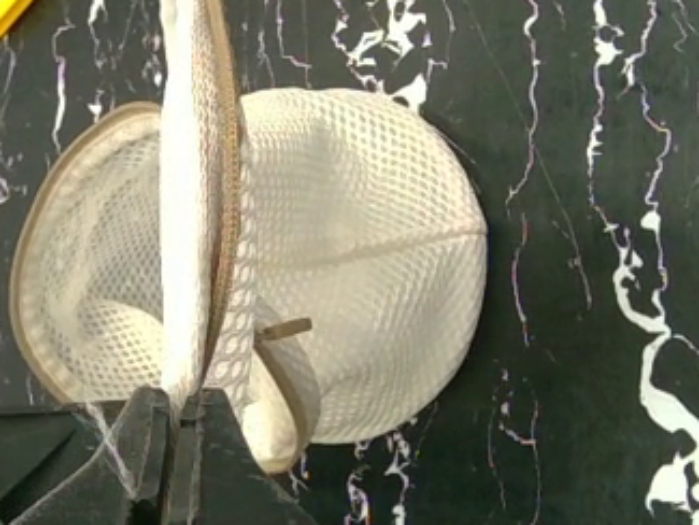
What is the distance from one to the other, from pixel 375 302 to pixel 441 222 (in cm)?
4.0

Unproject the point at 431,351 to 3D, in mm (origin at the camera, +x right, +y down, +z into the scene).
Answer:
(31, 35, 373)

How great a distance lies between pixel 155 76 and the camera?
534 mm

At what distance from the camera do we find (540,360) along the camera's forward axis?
38.5 centimetres

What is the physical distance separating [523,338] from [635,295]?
1.88 inches

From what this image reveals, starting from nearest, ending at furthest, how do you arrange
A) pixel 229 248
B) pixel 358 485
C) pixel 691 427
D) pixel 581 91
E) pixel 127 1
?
pixel 229 248
pixel 691 427
pixel 581 91
pixel 358 485
pixel 127 1

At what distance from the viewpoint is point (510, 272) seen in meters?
0.397

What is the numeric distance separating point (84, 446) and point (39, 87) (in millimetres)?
314

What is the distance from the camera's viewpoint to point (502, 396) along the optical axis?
393mm

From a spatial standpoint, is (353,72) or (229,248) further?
(353,72)

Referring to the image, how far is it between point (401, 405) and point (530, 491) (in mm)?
62

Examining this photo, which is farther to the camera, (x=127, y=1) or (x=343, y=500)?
(x=127, y=1)

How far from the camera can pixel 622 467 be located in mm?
362

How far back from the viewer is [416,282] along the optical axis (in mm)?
352

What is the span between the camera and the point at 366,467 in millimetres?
428

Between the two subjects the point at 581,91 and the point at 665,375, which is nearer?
the point at 665,375

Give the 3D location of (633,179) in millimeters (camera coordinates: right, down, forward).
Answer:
(106, -31, 370)

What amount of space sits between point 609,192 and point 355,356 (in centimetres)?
11.8

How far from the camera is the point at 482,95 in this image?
1.347 ft

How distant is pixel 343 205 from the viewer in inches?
13.30

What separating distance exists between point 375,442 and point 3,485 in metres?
0.166

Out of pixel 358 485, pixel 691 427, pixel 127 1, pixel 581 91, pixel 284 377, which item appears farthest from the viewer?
pixel 127 1

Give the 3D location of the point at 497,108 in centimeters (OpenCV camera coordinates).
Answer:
(6.1, -6.4, 40.6)
